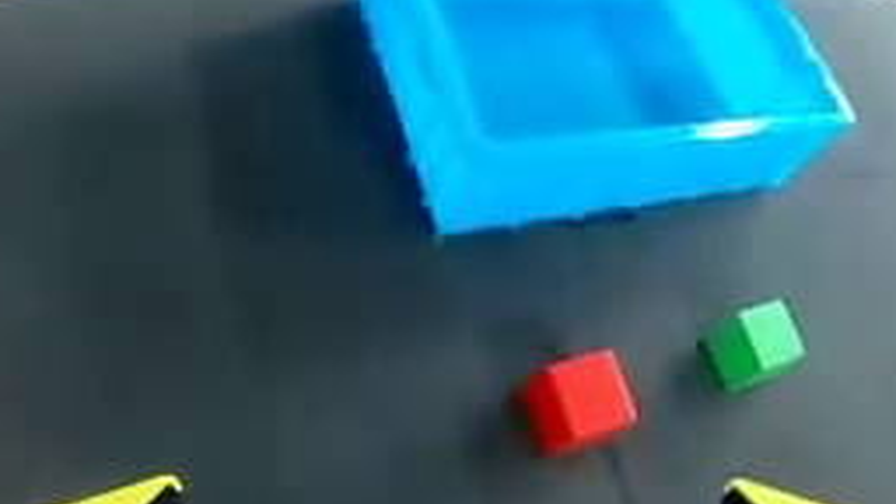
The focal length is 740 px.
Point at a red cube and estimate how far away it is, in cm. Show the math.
Pixel: (582, 397)
Endpoints: (531, 422), (629, 385)
Size in pixels = sqrt((629 - 531)^2 + (422 - 385)^2) = 105 px
Physical size ≈ 4.1 cm
Distance = focal length * physical size / size in pixels = 740 * 4.1 / 105 = 28.9 cm
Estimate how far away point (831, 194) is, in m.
0.42
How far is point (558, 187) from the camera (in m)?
0.31
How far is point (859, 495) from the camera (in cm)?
30.7
